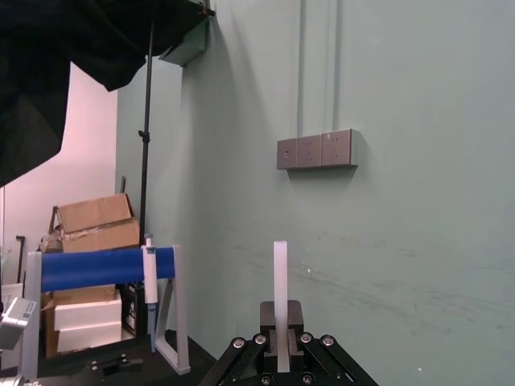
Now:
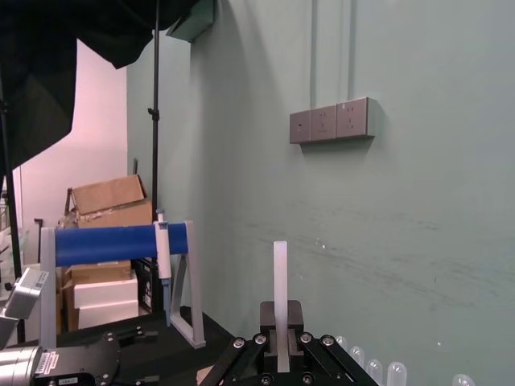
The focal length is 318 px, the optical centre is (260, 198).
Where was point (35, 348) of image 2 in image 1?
[17, 379]
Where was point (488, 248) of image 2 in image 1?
[464, 277]
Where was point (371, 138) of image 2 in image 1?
[354, 167]
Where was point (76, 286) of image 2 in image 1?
[56, 307]
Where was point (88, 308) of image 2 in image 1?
[69, 330]
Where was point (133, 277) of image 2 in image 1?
[118, 298]
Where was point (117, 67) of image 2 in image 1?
[109, 90]
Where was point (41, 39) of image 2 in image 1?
[35, 61]
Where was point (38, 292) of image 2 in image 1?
[25, 323]
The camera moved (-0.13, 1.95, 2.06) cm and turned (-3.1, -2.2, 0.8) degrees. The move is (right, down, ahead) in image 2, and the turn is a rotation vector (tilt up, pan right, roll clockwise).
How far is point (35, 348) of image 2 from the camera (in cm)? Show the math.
In image 1: (17, 379)
Lens distortion: small
With the camera's turn undone = (17, 379) rotated by (3.1, 2.2, -0.8) degrees = (45, 355)
Shift in x = 45 − 35 = 10 px
Pixels from centre = 45 − 260 = -215 px
Depth = (focal length × move right − pixels from centre × move ahead) / shift = (318 × (-0.13) − (-215) × 2.06) / 10 = (-41.34 − (-442.9)) / 10 = 401.56 / 10 = 40.2 cm
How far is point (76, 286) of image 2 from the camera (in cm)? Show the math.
In image 1: (56, 307)
Lens distortion: small
With the camera's turn undone = (56, 307) rotated by (3.1, 2.2, -0.8) degrees = (77, 288)
Shift in y = 288 − 286 = 2 px, too small to triangulate
Depth ≈ 158.4 cm
